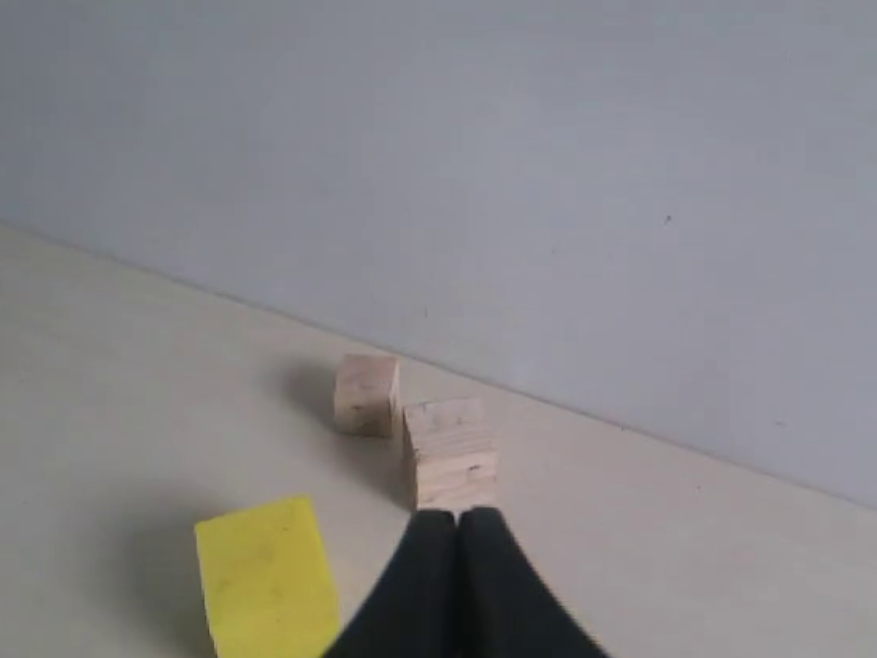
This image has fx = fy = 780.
lateral gap from the gripper to the yellow cube seen at (265, 574) = left: 8.8 cm
side shift to align with the small wood cube seen at (367, 379) = left: 5.2 cm
the yellow cube seen at (265, 574) vertical alignment error from the tool axis, hand camera = down: 16.3 cm
fingertips to the small wood cube seen at (367, 379) along approach axis = 38.5 cm
